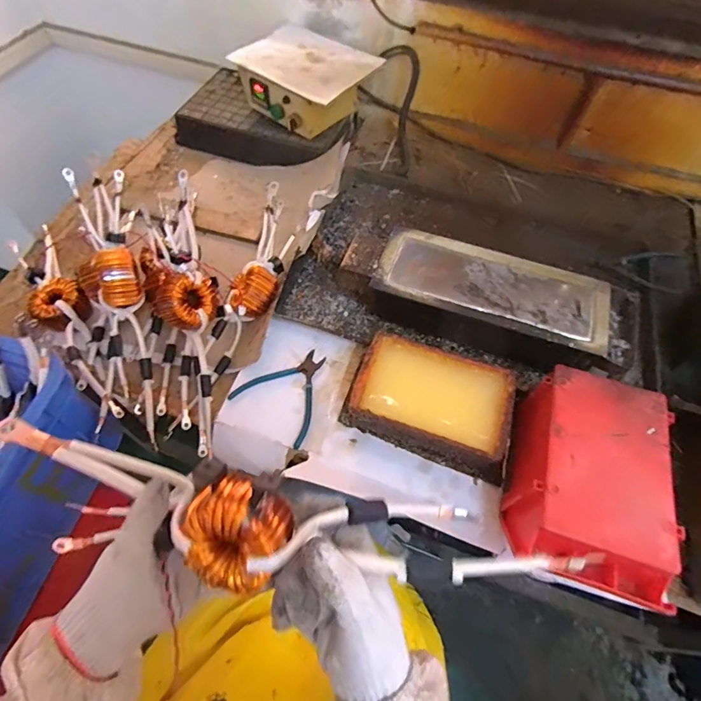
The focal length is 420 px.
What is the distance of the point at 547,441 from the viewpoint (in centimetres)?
48.4

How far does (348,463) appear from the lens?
569mm

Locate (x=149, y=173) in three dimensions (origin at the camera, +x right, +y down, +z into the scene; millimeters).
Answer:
(-415, -364, 874)

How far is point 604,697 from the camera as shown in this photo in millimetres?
1057

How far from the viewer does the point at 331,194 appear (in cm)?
72.4

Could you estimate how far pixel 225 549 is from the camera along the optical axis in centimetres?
31.8

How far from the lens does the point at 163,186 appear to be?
2.857 feet

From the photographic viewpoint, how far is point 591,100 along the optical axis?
2.698ft

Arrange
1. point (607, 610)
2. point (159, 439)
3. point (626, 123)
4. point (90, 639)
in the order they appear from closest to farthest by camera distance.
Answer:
1. point (90, 639)
2. point (159, 439)
3. point (626, 123)
4. point (607, 610)

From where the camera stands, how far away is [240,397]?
60.9 centimetres

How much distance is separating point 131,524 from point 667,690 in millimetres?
1432

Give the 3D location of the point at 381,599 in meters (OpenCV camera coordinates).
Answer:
(0.022, 0.173, 0.293)

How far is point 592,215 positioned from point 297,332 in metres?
0.640

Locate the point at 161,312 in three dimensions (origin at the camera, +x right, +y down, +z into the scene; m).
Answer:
(-0.268, -0.055, 0.602)

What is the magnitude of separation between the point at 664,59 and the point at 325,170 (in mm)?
624

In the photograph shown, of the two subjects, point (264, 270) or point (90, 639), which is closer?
point (90, 639)

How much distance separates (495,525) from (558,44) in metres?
0.839

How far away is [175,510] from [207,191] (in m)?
0.700

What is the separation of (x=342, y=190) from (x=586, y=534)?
2.289 ft

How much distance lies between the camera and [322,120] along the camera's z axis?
0.833 m

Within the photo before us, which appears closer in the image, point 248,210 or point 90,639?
point 90,639

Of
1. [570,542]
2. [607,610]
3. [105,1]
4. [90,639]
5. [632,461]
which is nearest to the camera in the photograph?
[90,639]

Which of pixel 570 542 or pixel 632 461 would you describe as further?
pixel 632 461
